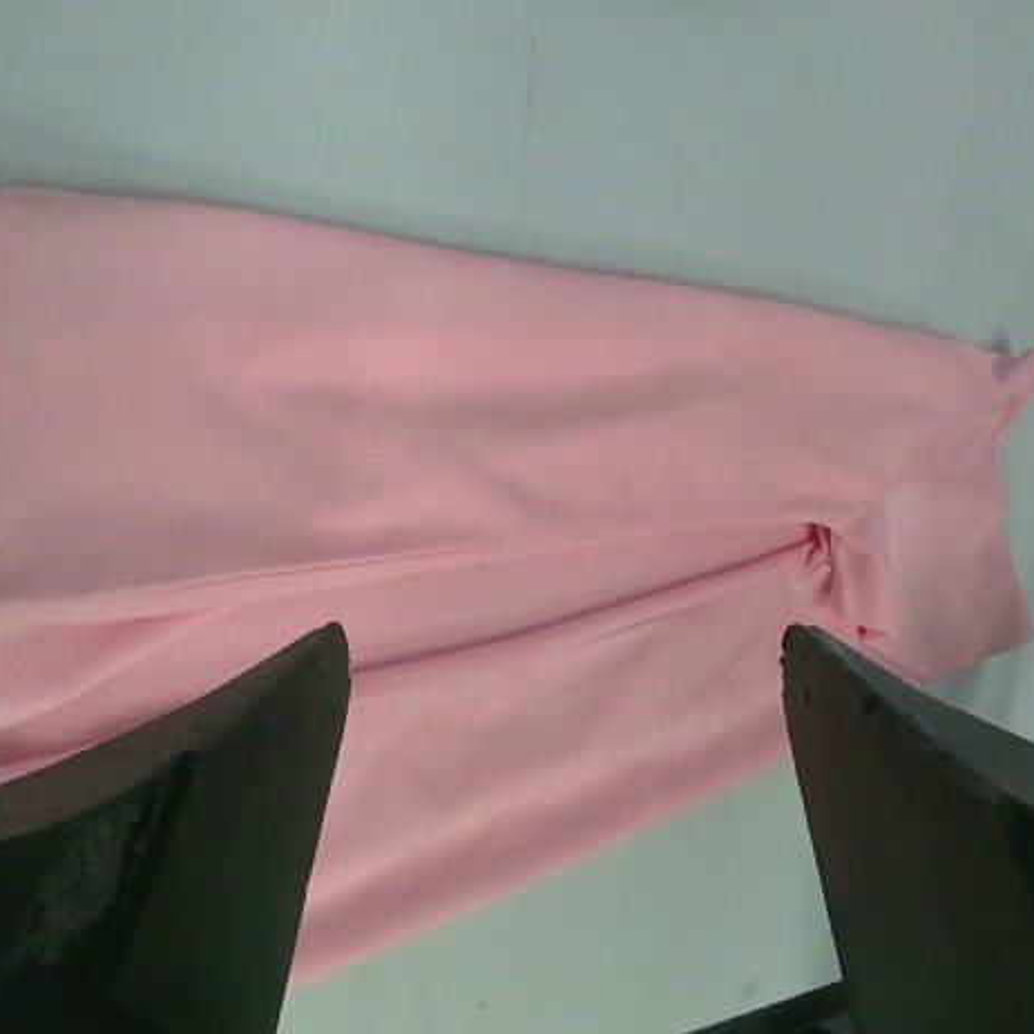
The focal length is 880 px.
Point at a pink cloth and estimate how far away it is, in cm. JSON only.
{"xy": [202, 434], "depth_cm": 24.7}
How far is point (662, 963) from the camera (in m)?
0.416
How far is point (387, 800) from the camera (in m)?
0.303
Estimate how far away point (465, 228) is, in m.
0.295
